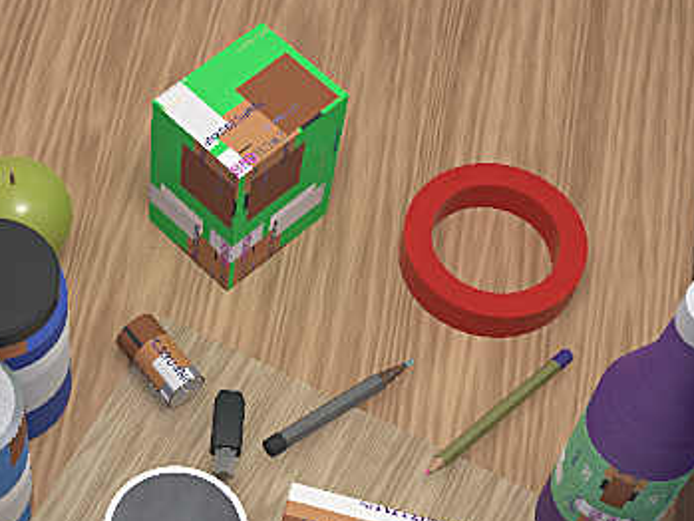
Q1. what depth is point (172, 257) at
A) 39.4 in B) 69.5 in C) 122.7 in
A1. A

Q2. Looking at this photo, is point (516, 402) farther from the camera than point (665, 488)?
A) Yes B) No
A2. A

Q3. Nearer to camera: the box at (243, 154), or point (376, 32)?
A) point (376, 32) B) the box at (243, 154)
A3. B

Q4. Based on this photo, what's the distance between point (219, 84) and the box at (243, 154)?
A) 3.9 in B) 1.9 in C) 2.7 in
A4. B

